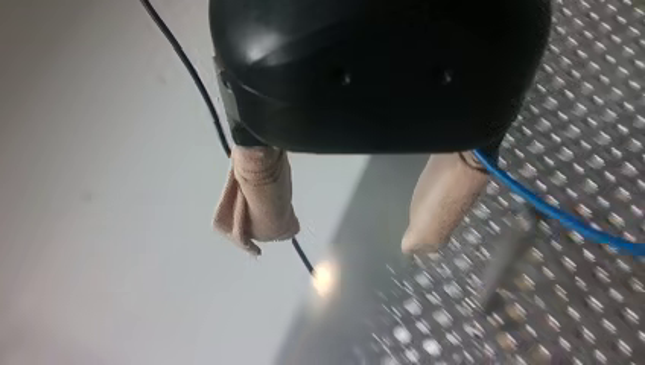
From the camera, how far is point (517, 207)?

approx. 32.0 cm

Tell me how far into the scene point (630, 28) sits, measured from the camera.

approx. 36.2 cm

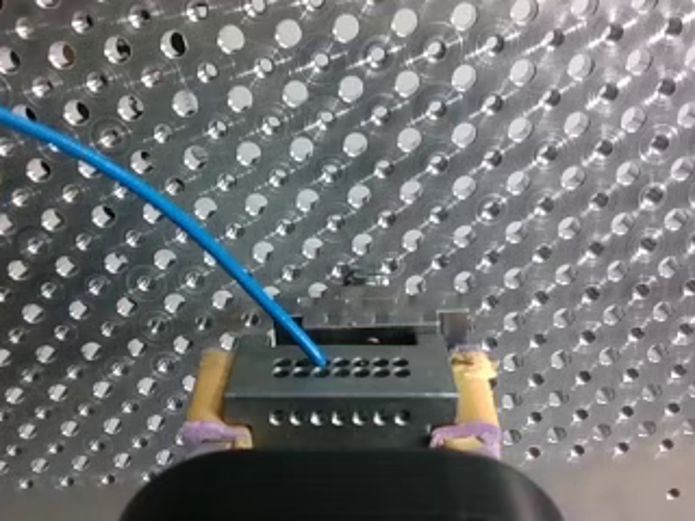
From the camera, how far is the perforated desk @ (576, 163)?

approx. 28.2 cm

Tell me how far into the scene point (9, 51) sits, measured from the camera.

approx. 26.8 cm

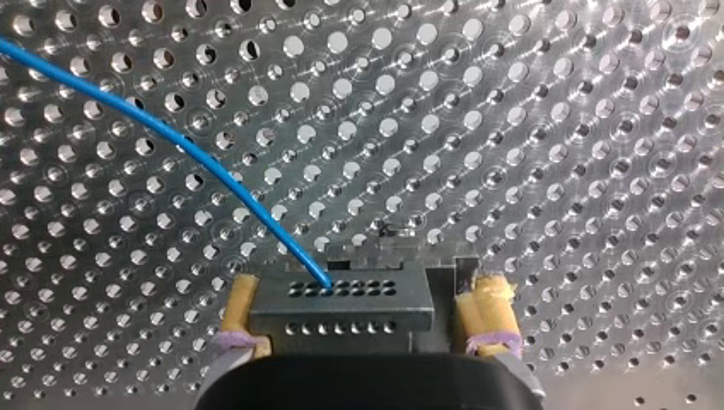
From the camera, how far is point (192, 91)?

approx. 28.0 cm

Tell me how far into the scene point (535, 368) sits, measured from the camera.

approx. 34.5 cm

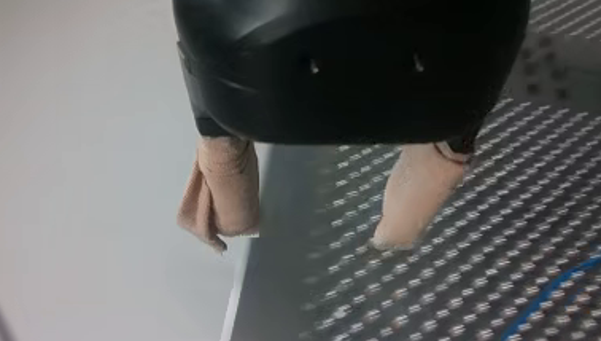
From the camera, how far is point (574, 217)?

approx. 41.3 cm

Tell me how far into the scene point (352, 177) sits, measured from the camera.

approx. 40.9 cm

